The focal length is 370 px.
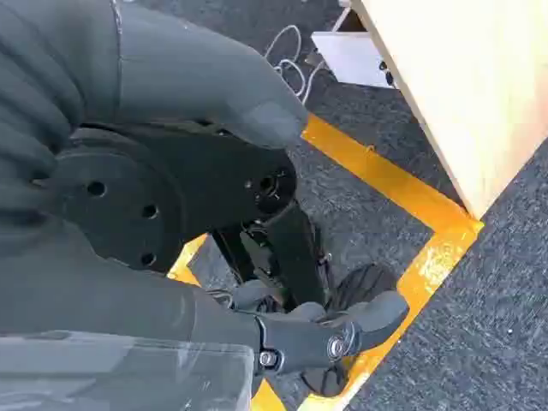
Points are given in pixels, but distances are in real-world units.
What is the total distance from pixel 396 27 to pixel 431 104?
0.098 m

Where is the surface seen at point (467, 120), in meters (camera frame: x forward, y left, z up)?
(0.403, -0.220, 0.097)

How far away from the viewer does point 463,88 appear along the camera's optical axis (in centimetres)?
37.3

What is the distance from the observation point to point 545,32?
395 millimetres

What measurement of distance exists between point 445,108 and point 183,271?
72.2cm

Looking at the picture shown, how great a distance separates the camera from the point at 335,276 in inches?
25.57

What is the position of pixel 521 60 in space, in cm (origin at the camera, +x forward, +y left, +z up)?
(39.9, -28.5, 16.8)

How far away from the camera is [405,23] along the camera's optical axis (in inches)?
11.87

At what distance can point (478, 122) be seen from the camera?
41.5 centimetres

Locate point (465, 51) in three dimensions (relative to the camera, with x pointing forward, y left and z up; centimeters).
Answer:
(35.0, -19.0, 15.3)

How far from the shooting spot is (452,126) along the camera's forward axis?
0.396m

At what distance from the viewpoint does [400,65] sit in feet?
1.050

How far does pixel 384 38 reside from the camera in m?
0.298

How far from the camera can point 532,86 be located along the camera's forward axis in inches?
17.06
